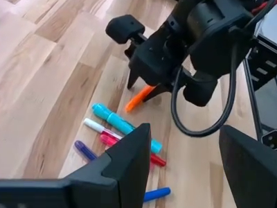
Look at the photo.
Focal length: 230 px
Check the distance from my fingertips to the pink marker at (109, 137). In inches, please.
approx. 9.5 in
